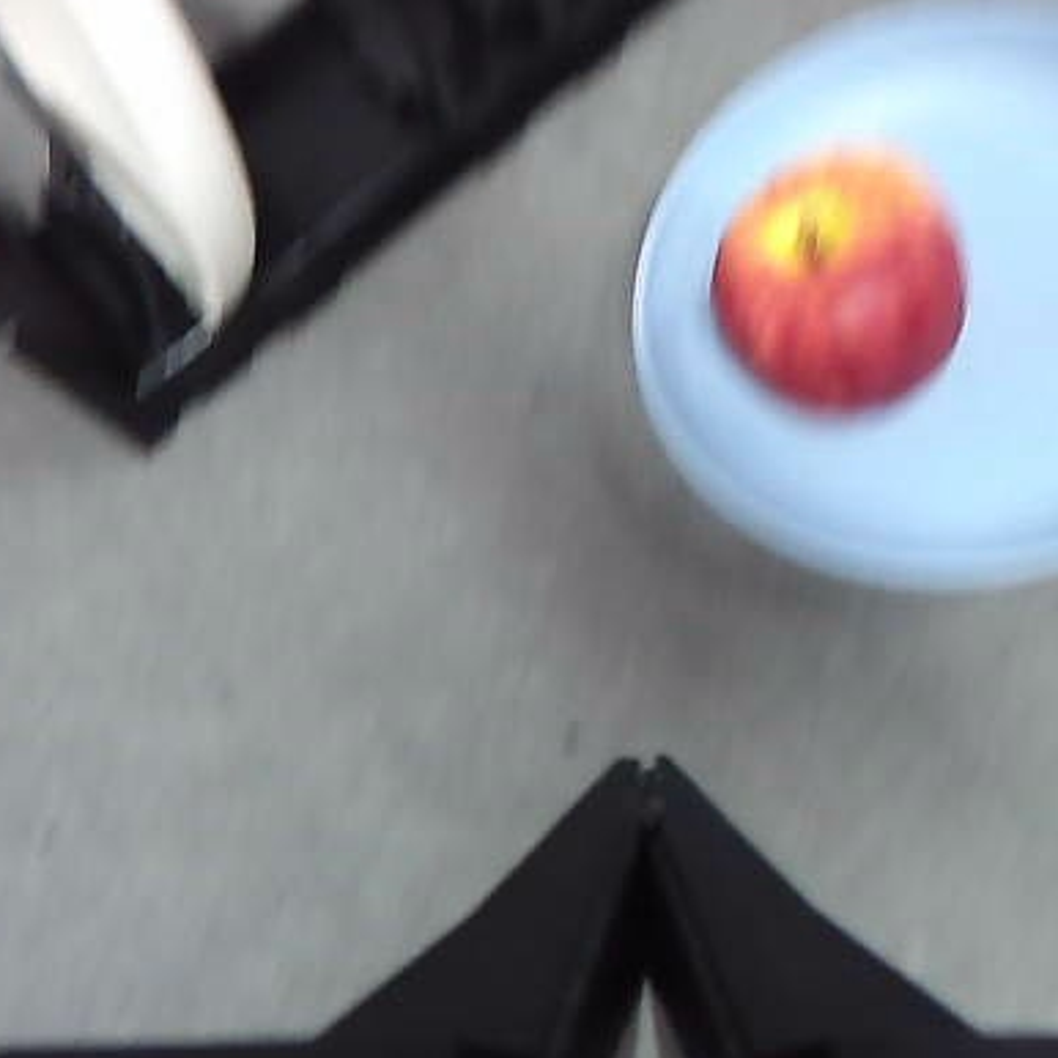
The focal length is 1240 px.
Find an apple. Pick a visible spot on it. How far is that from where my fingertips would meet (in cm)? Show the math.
Where the fingertips would meet: pixel (652, 846), depth ≈ 12.3 cm
Apple: pixel (837, 272), depth ≈ 38.2 cm
Forward = object depth - fingertip depth = 38.2 - 12.3 = 25.9 cm
Right of the fingertips ≈ 5.9 cm
Down from the fingertips ≈ -11.4 cm
Straight-line distance = √(forward² + right² + down²) = √(25.9² + 5.9² + (-11.4)²) = 28.9 cm
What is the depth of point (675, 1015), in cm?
10.2
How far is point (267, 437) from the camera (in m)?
0.45
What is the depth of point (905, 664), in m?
0.37
